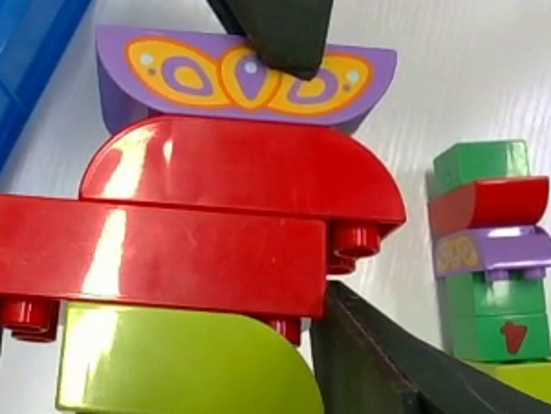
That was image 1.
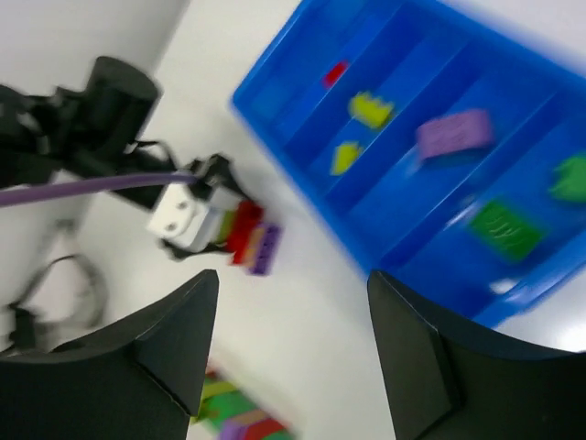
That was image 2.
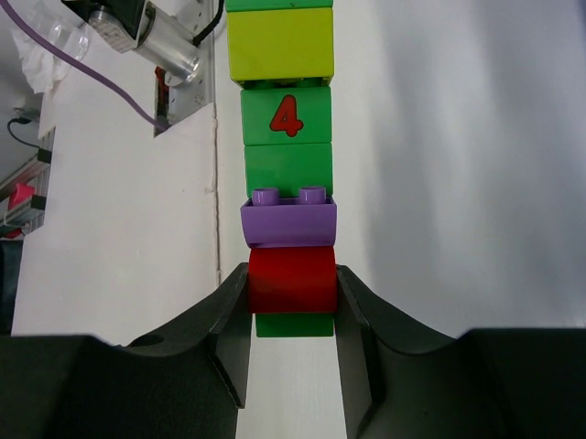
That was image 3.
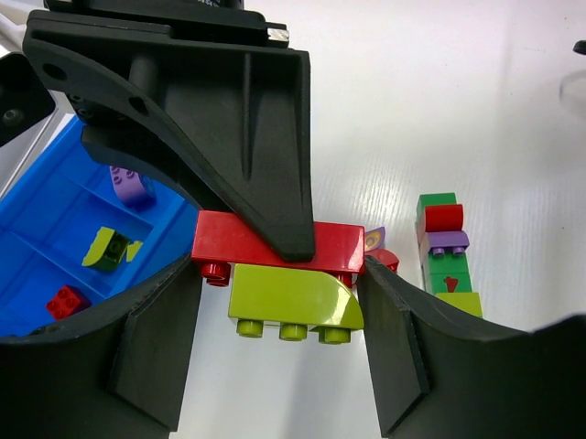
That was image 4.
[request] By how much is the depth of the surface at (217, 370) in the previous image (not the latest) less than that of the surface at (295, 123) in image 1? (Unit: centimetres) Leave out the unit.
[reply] 6.2
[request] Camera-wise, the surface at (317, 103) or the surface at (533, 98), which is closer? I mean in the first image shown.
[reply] surface at (317, 103)
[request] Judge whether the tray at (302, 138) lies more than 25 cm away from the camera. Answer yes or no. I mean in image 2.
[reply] Yes.
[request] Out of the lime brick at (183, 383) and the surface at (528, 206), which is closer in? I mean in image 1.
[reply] lime brick at (183, 383)
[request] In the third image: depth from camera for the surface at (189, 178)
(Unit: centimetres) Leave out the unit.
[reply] 47.0
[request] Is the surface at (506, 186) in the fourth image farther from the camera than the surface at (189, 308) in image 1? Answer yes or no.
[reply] Yes.
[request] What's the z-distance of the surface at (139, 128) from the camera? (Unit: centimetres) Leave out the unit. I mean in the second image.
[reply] 32.5
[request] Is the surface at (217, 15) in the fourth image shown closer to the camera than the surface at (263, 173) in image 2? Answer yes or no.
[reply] Yes.
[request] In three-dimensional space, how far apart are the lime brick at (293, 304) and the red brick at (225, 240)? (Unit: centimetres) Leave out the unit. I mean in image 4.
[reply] 3.3
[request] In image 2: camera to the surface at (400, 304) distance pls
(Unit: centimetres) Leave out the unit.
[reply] 10.4
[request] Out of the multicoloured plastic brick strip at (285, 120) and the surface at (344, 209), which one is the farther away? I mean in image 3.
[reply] surface at (344, 209)
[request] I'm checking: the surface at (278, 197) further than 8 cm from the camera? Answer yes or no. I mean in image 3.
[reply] Yes.
